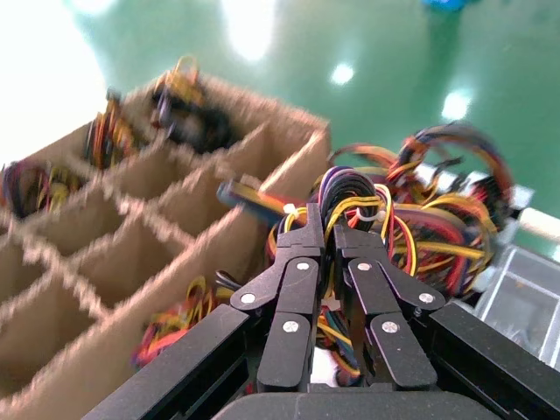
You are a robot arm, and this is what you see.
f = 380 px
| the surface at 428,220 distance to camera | 10 inches |
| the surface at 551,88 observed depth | 85 inches |
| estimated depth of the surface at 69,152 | 18 inches |
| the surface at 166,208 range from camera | 16 inches |
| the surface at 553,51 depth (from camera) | 95 inches |
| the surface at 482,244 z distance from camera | 11 inches |
